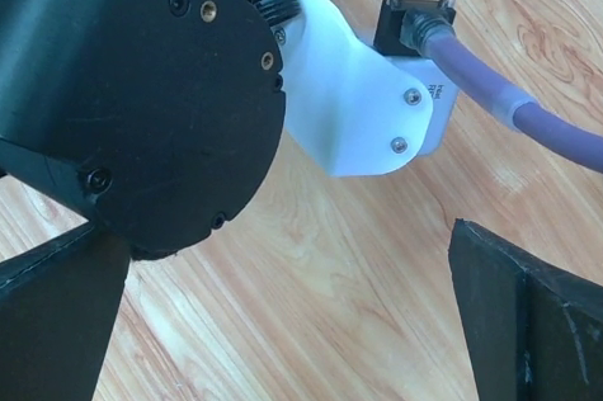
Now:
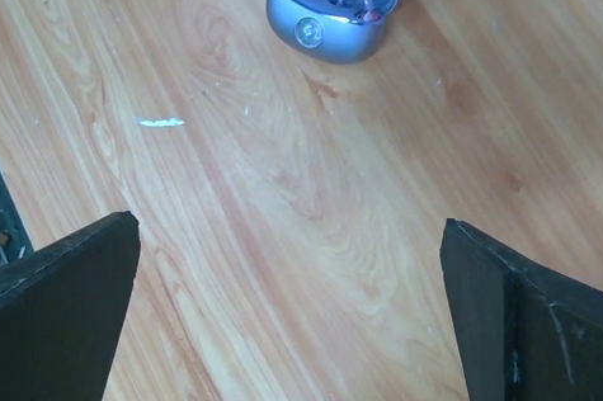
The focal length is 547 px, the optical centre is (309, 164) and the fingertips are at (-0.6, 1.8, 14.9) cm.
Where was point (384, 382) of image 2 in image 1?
[313, 314]
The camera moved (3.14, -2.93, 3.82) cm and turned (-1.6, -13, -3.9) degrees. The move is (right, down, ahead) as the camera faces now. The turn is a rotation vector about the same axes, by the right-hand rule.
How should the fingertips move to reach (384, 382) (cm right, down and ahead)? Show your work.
Match in image 1: (313, 314)
Lens distortion: small
Corrected for the turn = (313, 314) rotated by (1.6, 13, 3.9) degrees = (429, 305)
Disparity in y = 305 - 382 = -77 px
Pixels from centre = 305 - 164 = 141 px
Depth = (focal length * move down - pixels from centre * move ahead) / disparity = (547 * (-2.93) - 141 * 3.82) / (-77) = (-1602.71 - 538.62) / (-77) = -2141.33 / (-77) = 27.8 cm
Right of the camera = (x - centre x) * depth / focal length = (384 - 309) * 27.8 / 547 = 3.8 cm
Down from the camera = (y - centre y) * depth / focal length = (382 - 164) * 27.8 / 547 = 11.1 cm
From the fingertips = (right, down, depth) - fingertips = (3.8, 11.1, 27.8) - (-0.6, 1.8, 14.9) = (4.4, 9.3, 12.9) cm
Between the fingers? no
